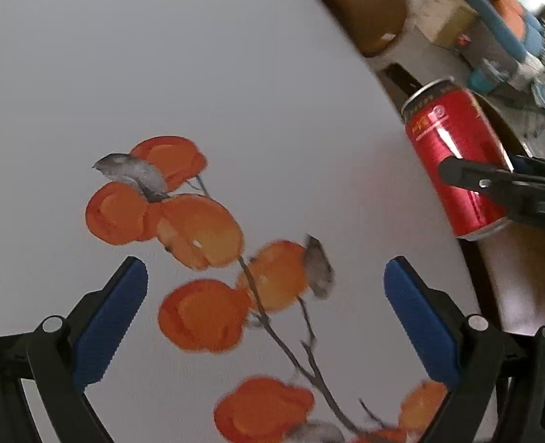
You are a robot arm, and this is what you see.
camera depth of the spot at pixel [241, 366]: 0.172 m
estimated depth of the spot at pixel [460, 166]: 0.170 m
the spot at pixel [408, 182] camera range: 0.263 m
the spot at pixel [238, 141] distance to camera: 0.230 m
more remote of the spot at pixel [161, 276] and the spot at pixel [233, 96]: The spot at pixel [233, 96]
camera depth of the spot at pixel [144, 354]: 0.159 m
